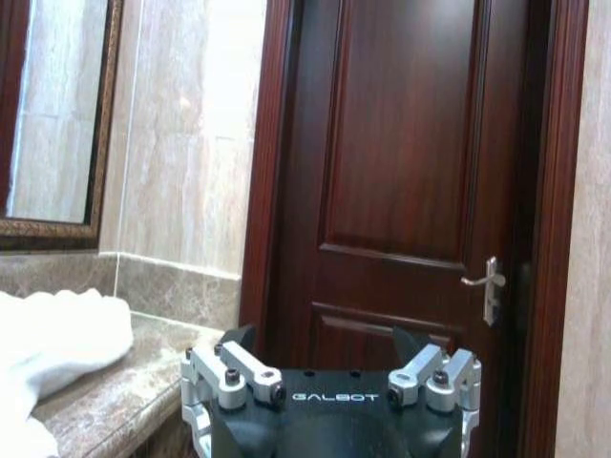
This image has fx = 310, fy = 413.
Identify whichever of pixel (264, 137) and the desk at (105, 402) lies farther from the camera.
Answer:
pixel (264, 137)
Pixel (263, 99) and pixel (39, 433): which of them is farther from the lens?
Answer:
pixel (263, 99)
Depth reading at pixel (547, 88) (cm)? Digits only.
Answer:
81.5
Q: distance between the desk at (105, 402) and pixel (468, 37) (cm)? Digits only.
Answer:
110.9
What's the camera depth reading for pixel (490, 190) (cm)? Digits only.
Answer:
90.7
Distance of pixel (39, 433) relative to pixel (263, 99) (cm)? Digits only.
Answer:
70.5
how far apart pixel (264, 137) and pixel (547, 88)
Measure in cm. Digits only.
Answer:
75.5
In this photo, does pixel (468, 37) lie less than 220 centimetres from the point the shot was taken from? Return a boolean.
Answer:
true
